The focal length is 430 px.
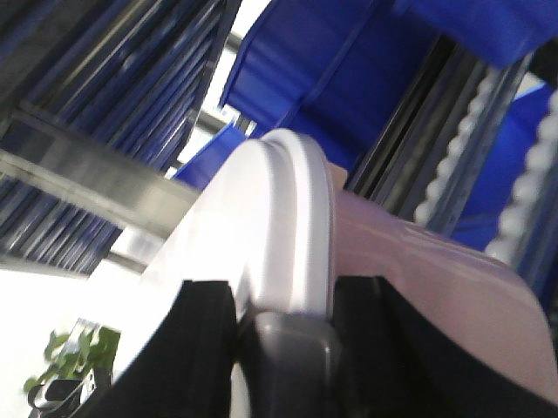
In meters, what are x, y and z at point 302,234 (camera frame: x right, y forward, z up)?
(0.006, 0.115, -0.011)

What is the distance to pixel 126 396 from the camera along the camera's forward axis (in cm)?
7.0

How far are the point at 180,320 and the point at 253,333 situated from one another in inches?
0.68

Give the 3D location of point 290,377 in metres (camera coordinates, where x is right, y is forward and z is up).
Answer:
(0.002, 0.091, -0.038)

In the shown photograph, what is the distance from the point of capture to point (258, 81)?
0.903 metres

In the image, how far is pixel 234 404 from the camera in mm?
99

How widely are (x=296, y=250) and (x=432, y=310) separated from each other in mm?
57

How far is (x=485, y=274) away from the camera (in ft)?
0.520

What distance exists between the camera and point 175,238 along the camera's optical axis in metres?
0.249

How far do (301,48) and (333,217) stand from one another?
78.5 cm

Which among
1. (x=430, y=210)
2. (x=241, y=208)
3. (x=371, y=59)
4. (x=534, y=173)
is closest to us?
(x=241, y=208)

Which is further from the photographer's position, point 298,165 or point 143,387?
point 298,165

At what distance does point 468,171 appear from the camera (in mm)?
536

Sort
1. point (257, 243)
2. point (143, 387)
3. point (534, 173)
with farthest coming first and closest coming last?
1. point (534, 173)
2. point (257, 243)
3. point (143, 387)

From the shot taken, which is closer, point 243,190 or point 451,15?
point 243,190

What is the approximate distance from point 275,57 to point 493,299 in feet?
2.547

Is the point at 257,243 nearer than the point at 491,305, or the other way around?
the point at 257,243

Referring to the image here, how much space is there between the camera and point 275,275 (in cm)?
10.8

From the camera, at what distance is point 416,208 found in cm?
55.7

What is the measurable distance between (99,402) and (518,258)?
395 millimetres

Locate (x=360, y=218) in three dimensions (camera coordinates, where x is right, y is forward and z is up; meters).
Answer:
(0.027, 0.149, -0.008)

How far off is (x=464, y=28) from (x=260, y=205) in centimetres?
48.4

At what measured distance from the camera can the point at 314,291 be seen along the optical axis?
10.4 cm
